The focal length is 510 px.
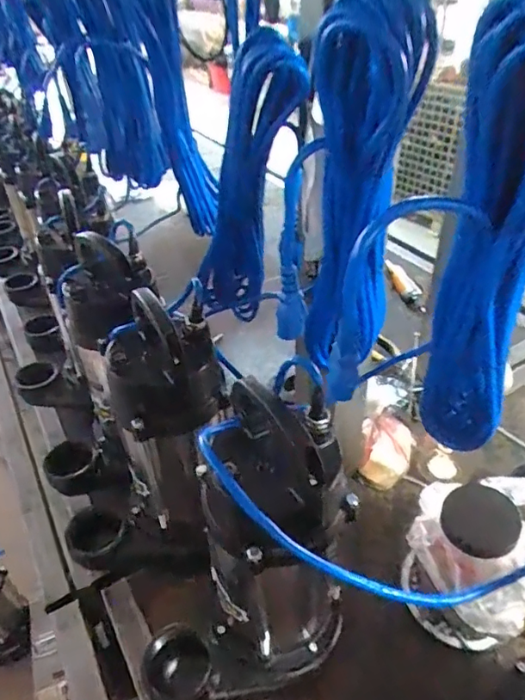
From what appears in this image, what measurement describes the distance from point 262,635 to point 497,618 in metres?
0.271

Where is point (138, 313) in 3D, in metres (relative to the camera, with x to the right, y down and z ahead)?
(-0.132, -0.039, 0.545)

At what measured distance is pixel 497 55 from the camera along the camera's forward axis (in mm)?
248

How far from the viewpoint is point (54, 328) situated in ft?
3.209

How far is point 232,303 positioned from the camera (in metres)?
0.710

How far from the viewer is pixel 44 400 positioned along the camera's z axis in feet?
2.958

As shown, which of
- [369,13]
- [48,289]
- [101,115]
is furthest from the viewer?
[101,115]

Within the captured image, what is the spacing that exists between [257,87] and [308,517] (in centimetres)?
37.8

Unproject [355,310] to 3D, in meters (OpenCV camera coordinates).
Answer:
(0.092, -0.039, 0.511)

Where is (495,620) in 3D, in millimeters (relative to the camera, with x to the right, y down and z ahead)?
(259, 301, 572)

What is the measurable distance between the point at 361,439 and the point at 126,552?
1.182 ft

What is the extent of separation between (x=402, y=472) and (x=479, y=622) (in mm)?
249

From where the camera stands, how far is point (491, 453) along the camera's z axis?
0.799 metres

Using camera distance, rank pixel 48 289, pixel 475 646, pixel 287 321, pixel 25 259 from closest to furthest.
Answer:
pixel 287 321 < pixel 475 646 < pixel 48 289 < pixel 25 259

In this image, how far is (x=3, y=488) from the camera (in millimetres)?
2043

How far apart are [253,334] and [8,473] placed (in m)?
1.440

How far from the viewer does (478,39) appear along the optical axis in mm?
256

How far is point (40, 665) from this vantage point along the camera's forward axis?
1.270 meters

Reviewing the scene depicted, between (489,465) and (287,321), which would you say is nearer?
(287,321)

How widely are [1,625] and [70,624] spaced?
81.2 centimetres

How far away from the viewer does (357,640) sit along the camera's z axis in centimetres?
60.6

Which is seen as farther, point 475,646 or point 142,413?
point 475,646

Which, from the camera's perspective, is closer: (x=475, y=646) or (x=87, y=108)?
(x=475, y=646)
